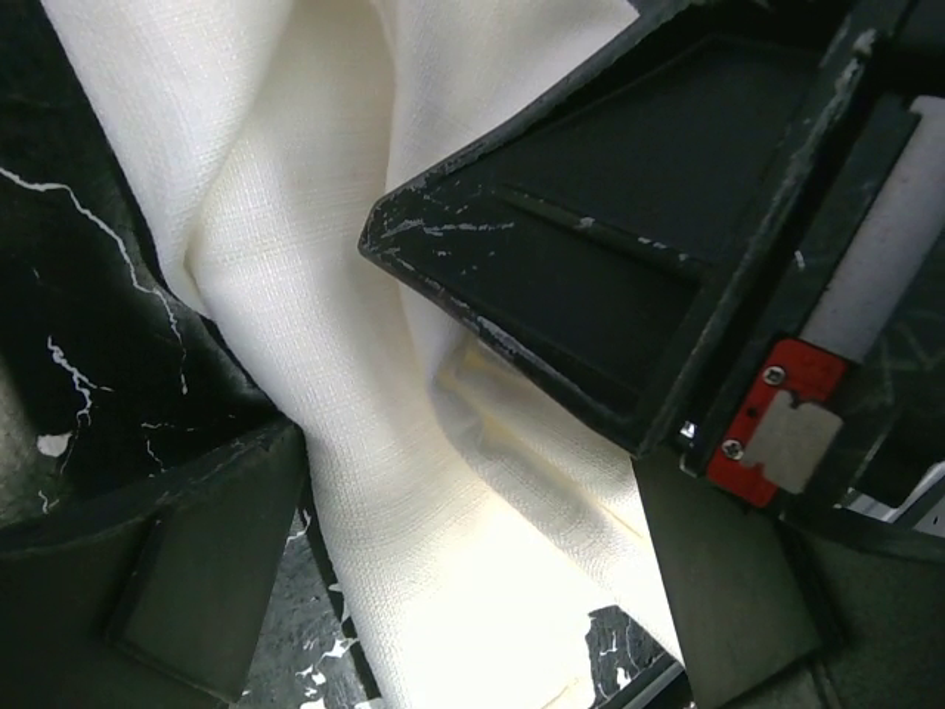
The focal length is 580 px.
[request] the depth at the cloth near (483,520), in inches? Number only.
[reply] 6.9
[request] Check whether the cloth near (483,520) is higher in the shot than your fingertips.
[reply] no
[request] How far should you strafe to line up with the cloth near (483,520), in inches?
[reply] right by 0.2
